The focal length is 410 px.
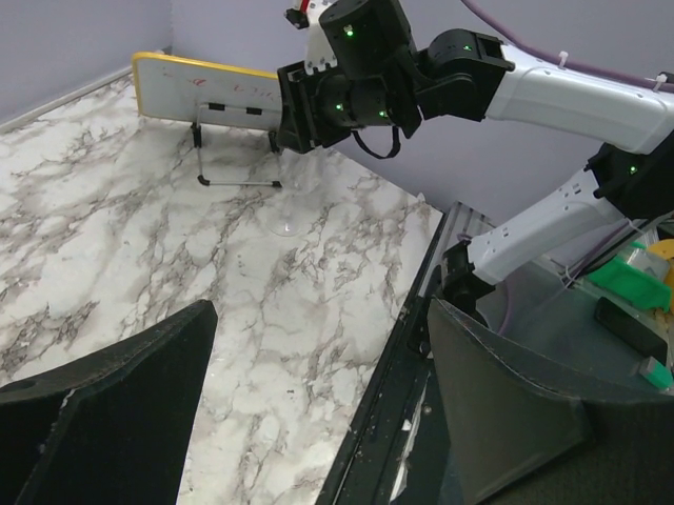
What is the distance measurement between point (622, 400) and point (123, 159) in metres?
0.790

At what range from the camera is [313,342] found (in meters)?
0.618

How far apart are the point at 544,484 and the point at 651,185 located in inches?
18.85

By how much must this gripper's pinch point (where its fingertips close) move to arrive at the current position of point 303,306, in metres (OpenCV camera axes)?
(-0.051, 0.058, 0.501)

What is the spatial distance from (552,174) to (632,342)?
0.386 m

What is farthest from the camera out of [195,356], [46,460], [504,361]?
[195,356]

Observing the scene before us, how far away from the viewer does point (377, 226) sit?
81.0 cm

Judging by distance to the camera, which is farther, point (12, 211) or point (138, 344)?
point (12, 211)

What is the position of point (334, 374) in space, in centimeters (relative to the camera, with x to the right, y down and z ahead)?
(-0.9, 16.9, 59.9)

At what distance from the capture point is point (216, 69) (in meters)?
0.539

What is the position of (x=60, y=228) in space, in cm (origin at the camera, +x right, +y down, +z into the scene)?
(-40.6, -4.2, 59.3)

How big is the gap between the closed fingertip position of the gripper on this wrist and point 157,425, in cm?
6.6

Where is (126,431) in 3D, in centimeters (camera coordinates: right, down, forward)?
(-4.5, 3.7, 8.7)

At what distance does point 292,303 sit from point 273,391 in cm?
14.2

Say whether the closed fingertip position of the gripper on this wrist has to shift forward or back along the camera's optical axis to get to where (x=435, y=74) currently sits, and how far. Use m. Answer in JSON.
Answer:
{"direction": "forward", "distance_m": 0.223}

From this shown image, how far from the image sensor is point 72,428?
0.069 meters

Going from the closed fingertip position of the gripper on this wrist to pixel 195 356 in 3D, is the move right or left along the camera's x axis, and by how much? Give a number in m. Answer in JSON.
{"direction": "left", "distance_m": 0.038}

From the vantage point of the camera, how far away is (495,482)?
0.086 meters

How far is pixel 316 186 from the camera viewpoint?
32.27 inches

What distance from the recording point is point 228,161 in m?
0.782

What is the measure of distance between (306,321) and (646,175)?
1.520 ft

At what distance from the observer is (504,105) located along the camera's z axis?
1.284ft

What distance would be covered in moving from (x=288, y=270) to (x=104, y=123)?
436 mm

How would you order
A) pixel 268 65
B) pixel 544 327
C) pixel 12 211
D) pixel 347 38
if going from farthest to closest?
pixel 268 65
pixel 544 327
pixel 12 211
pixel 347 38

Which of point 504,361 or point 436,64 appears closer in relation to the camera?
point 504,361

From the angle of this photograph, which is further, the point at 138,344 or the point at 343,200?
the point at 343,200

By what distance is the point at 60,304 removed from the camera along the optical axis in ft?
1.743
